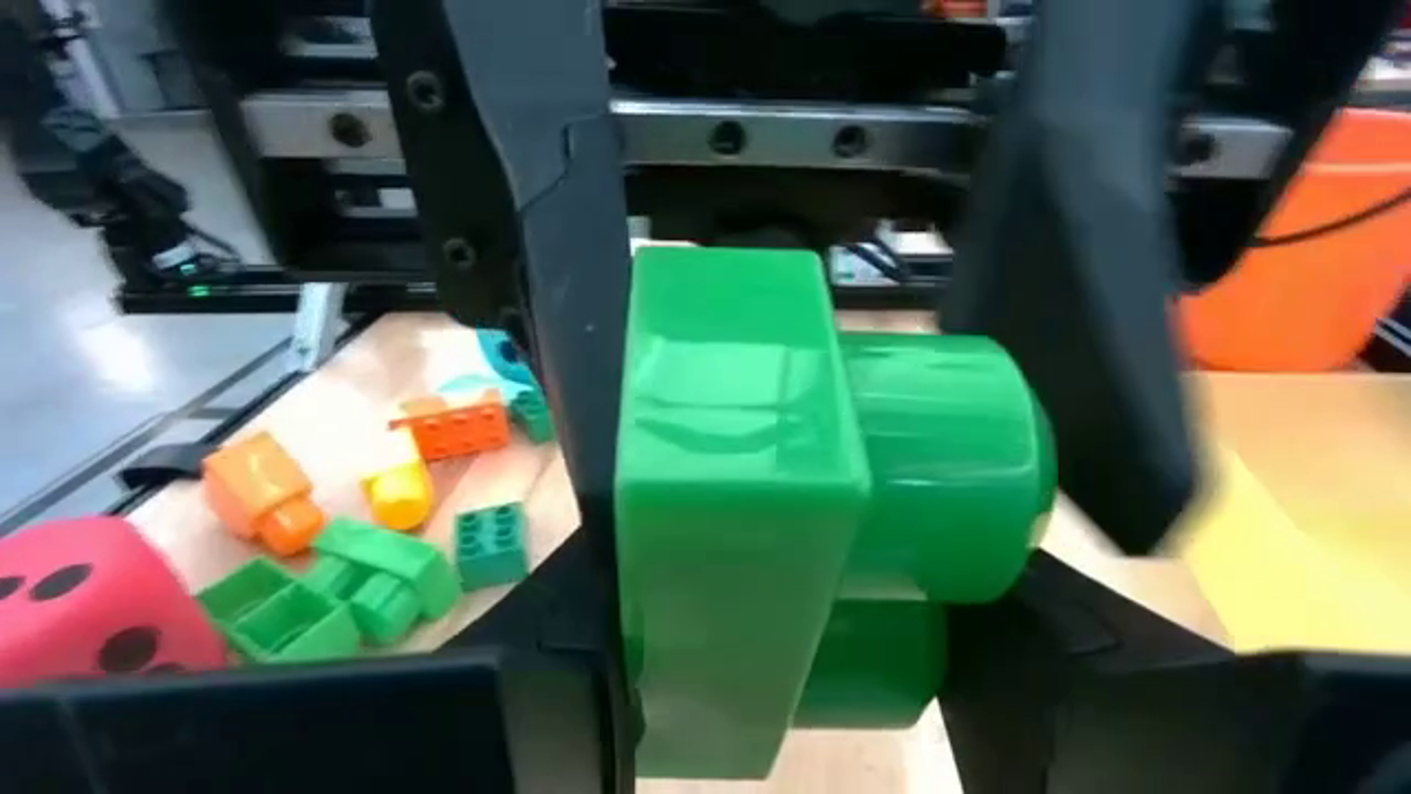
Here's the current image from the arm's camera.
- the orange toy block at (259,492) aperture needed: 6.0 cm.
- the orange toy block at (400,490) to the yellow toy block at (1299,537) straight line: 36.8 cm.
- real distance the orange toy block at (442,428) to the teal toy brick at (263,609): 14.9 cm.
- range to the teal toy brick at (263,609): 27.3 cm.
